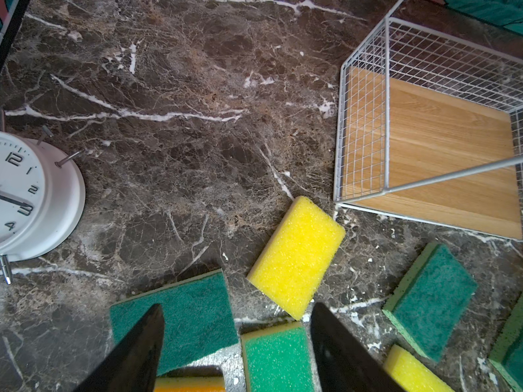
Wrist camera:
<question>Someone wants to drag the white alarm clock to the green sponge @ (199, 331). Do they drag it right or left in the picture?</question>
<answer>Right</answer>
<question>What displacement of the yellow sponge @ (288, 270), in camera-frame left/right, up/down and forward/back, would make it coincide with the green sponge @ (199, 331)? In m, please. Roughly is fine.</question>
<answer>0.10 m to the left, then 0.05 m down, then 0.03 m back</answer>
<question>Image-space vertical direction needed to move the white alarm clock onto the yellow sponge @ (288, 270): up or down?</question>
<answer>Down</answer>
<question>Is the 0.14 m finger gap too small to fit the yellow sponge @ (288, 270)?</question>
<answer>Nope</answer>
